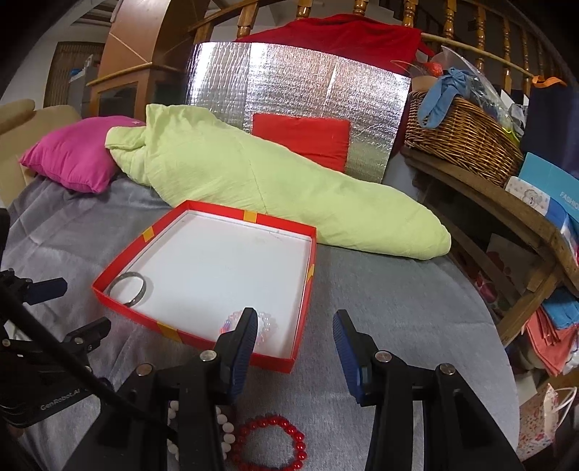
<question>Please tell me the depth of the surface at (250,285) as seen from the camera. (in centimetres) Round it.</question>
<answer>29 cm.</answer>
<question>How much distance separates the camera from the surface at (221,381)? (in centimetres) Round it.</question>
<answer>7 cm.</answer>
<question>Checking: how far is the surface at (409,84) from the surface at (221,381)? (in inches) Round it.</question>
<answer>43 in.</answer>
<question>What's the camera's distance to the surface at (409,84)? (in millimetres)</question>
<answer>635 mm.</answer>
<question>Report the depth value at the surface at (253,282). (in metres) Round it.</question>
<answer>0.30 m.</answer>
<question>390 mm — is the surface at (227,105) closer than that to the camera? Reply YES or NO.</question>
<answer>NO.</answer>
